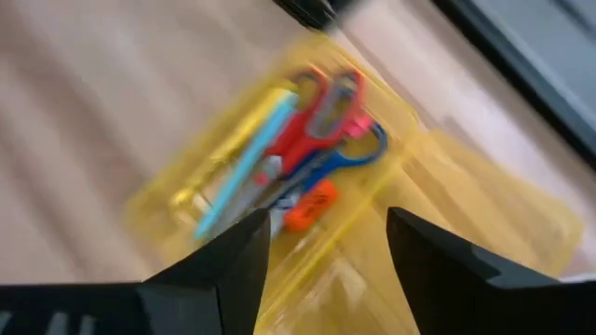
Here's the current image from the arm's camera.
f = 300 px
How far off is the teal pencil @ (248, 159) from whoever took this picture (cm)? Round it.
25
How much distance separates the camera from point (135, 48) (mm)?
274
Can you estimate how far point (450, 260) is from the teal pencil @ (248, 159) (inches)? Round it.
8
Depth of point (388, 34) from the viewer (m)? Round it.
0.30
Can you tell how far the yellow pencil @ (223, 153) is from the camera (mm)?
255
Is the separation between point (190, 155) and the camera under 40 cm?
yes
